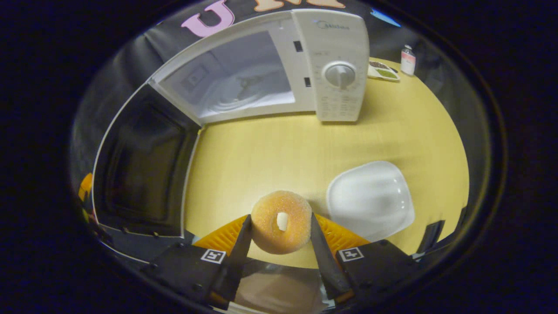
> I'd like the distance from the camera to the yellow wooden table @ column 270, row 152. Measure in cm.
27 cm
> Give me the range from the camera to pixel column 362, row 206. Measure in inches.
7 in
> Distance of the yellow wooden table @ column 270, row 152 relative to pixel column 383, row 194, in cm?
23 cm
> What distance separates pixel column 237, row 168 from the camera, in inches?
11 in
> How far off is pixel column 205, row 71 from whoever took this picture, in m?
0.32 m
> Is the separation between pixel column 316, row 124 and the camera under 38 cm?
yep
